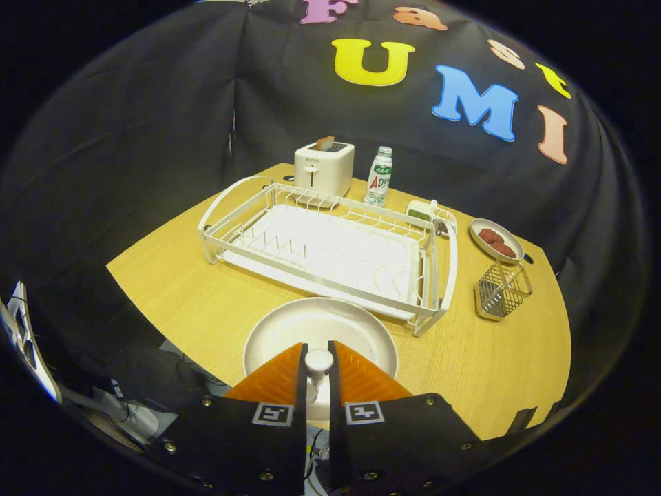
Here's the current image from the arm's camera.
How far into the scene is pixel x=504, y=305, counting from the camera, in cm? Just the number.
32

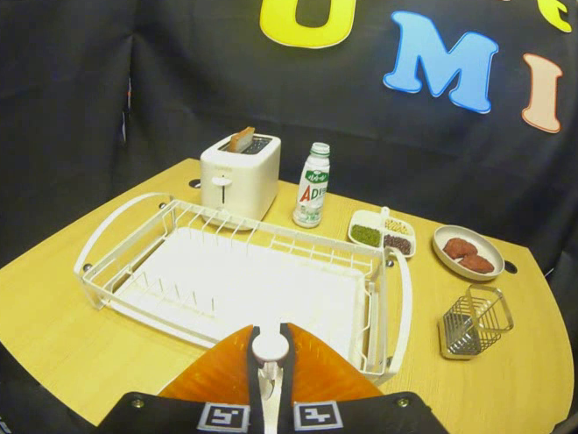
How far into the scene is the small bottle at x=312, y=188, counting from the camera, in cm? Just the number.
55

